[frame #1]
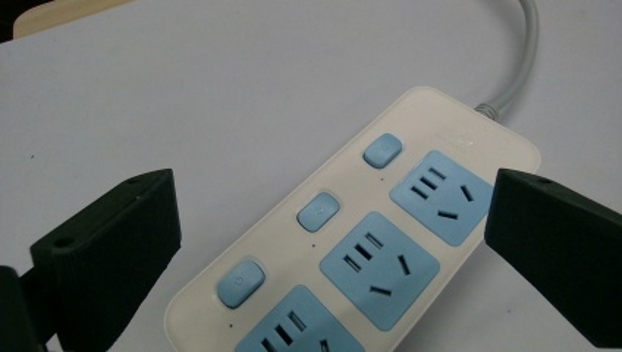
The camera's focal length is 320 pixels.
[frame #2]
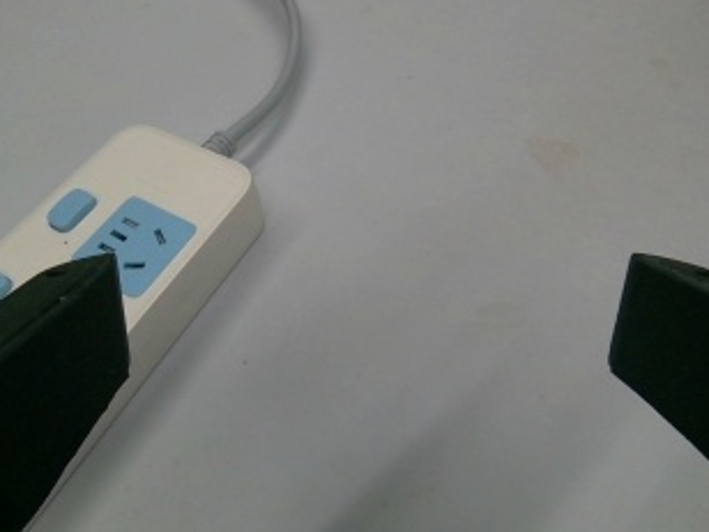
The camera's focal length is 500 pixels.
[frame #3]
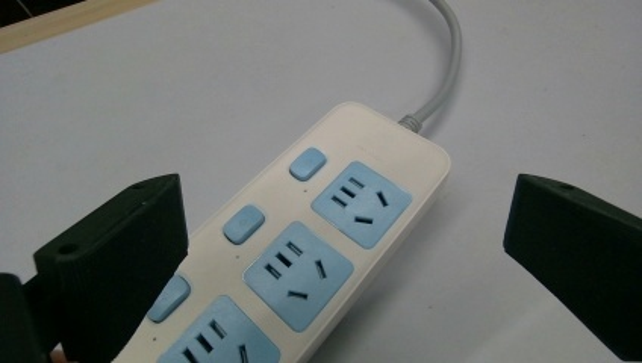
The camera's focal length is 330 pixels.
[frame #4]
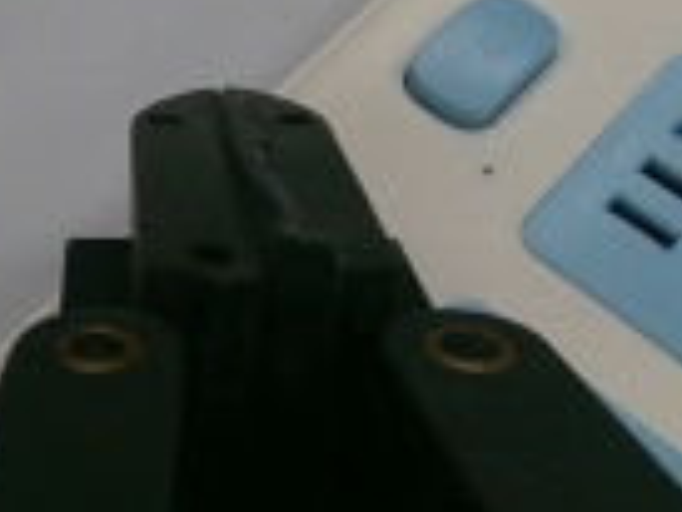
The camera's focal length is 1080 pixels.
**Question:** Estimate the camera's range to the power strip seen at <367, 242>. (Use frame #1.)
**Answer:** 126 mm from the camera.

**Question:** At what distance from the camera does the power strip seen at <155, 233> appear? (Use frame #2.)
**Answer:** Its depth is about 175 mm.

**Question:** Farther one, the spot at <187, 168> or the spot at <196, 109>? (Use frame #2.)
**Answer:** The spot at <196, 109> is the farther one.

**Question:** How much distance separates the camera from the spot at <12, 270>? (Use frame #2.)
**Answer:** Maybe 169 mm.

